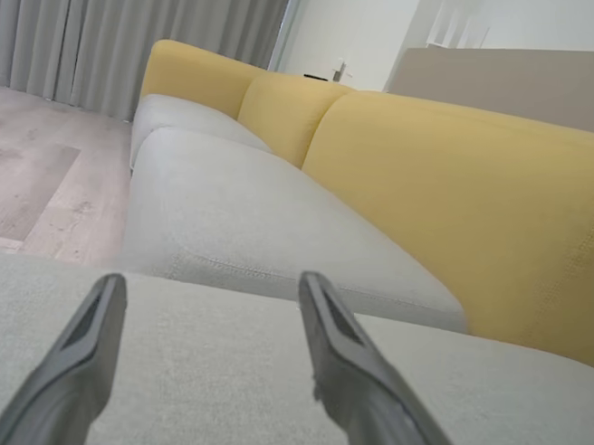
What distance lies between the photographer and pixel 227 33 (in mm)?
3484

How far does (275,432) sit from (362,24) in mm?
2347

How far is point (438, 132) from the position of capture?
111.8 centimetres

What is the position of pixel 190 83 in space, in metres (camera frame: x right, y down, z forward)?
(-0.653, -0.857, 2.698)

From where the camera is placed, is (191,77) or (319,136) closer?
(319,136)

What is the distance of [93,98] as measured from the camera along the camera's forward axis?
128.88 inches

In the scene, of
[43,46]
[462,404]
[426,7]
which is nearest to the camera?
[462,404]

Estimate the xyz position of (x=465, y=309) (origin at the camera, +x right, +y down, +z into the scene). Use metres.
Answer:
(0.305, 0.162, 0.873)

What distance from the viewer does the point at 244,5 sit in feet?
11.343

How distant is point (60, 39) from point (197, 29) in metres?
1.033

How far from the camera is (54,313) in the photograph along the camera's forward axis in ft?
0.954

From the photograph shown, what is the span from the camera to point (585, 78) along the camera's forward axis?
3.908 feet

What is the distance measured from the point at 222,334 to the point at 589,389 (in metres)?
0.468

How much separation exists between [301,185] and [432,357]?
0.789 metres

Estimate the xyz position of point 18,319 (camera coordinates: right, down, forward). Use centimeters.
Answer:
(-18.7, 6.5, 26.6)

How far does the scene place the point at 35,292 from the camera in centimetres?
30.8

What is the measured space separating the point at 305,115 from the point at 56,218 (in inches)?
40.11

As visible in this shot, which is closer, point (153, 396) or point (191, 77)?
point (153, 396)

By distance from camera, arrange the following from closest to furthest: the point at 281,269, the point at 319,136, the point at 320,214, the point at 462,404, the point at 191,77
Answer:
the point at 462,404, the point at 281,269, the point at 320,214, the point at 319,136, the point at 191,77

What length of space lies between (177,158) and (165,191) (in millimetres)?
247

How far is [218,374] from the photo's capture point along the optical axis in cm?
29.3

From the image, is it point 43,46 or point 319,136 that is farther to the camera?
point 43,46

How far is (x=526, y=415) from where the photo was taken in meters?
0.409
